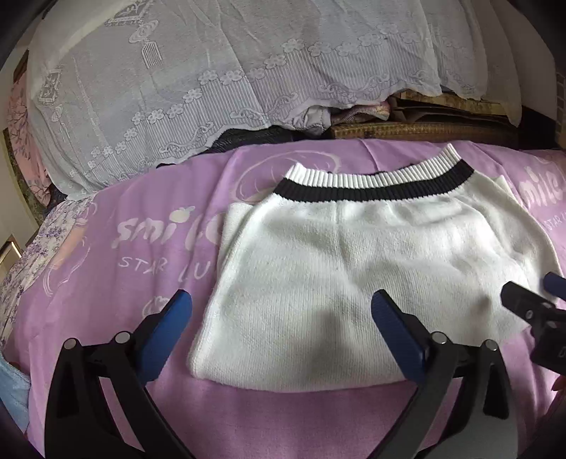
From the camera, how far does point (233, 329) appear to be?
0.461 ft

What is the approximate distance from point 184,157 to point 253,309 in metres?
0.54

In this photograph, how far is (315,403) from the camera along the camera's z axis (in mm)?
98

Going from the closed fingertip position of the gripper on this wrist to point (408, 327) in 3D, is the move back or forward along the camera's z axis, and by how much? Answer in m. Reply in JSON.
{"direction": "back", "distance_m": 0.056}

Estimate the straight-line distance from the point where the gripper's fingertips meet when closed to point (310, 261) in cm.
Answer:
5.0

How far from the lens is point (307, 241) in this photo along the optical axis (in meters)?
0.19

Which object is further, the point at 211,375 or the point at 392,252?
the point at 392,252

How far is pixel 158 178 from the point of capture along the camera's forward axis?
0.41 metres

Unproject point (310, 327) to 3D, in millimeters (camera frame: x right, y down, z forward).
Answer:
(20, 64, 133)

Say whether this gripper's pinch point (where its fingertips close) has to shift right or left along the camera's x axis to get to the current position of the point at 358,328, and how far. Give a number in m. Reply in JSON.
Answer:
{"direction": "right", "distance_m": 0.052}

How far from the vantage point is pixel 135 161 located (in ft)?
1.77

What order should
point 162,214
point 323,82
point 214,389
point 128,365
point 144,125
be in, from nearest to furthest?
1. point 128,365
2. point 214,389
3. point 162,214
4. point 323,82
5. point 144,125

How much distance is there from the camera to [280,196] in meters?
0.26

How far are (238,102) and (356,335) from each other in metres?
0.54

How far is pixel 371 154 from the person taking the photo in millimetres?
296

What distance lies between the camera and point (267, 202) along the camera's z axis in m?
0.25

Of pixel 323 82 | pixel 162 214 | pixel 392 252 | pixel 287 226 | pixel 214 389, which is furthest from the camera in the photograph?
pixel 323 82

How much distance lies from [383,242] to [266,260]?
3.86 inches

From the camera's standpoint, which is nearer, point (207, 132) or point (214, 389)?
point (214, 389)

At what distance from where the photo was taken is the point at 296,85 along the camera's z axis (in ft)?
1.38

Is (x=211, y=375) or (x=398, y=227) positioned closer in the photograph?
(x=211, y=375)

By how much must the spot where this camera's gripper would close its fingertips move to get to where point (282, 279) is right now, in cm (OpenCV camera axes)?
(0.2, 0.1, 3.2)

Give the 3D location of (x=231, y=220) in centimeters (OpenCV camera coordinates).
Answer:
(-5.5, -1.3, 24.2)

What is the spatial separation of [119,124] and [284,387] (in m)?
0.73

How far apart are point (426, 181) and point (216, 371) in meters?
0.30

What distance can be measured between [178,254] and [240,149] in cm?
29.0

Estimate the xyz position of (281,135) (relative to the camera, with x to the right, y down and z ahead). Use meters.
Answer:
(0.004, -0.249, 0.524)
